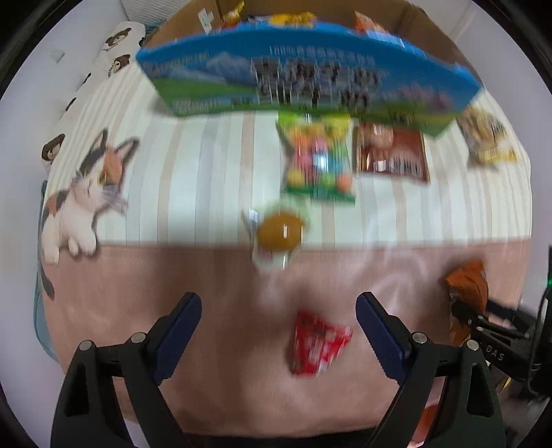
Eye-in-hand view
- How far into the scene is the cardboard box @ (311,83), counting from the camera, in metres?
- 0.15 m.
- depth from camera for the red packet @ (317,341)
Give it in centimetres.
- 17 cm.
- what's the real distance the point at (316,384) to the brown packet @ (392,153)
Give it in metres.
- 0.26 m.
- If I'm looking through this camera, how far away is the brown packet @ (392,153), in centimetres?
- 19 cm.
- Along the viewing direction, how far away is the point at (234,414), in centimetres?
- 17 cm.
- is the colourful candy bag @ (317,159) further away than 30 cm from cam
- No.
